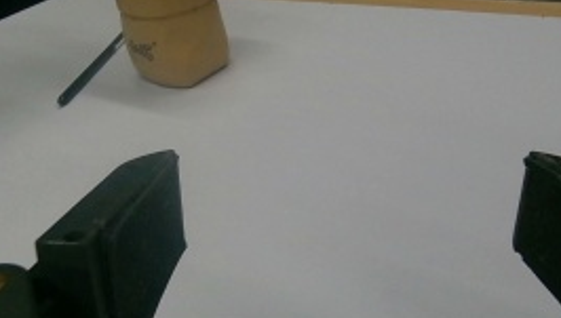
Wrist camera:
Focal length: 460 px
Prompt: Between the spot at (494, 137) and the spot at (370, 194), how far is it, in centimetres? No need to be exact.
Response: Approx. 8 cm

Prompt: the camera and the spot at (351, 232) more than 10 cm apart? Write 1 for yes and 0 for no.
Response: 1

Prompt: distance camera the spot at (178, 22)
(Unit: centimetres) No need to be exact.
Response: Approx. 33 cm

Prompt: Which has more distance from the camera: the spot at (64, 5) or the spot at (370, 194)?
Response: The spot at (64, 5)

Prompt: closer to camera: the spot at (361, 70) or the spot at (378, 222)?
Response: The spot at (378, 222)

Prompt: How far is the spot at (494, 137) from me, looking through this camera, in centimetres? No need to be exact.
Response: Approx. 25 cm

